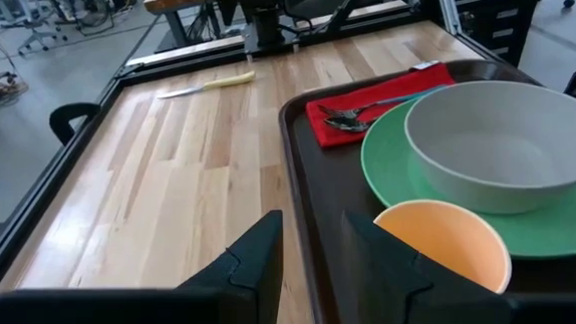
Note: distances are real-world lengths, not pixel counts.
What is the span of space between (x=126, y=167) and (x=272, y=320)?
1.661 ft

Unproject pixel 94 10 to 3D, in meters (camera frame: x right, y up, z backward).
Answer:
(-2.838, 2.225, -4.779)

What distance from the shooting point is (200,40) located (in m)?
2.030

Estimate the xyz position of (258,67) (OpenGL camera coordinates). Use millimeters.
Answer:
(-65, 206, -716)

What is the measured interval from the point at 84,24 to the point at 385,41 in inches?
214.27

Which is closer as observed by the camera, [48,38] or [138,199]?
[138,199]

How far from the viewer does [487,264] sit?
221 millimetres

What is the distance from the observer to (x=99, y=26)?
483.3 cm

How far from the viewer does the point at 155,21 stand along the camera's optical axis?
4121 mm

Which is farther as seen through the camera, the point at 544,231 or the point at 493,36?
the point at 493,36

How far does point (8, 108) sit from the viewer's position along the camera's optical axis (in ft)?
10.522

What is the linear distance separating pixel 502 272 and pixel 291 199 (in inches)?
9.40

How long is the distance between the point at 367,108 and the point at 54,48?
5.466m

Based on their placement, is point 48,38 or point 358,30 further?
point 48,38

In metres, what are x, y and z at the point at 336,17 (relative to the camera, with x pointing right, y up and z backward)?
(0.109, 0.323, -0.735)

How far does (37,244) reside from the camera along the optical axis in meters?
0.417

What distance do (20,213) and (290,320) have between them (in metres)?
0.411

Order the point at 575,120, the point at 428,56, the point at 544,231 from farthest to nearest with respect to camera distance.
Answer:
the point at 428,56 > the point at 575,120 > the point at 544,231

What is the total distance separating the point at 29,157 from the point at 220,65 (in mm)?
2407

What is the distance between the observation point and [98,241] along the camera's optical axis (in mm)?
402

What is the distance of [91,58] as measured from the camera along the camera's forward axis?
3.869m

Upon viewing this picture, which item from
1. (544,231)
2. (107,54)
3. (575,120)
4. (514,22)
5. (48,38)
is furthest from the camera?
(48,38)

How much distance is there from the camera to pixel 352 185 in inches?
15.50
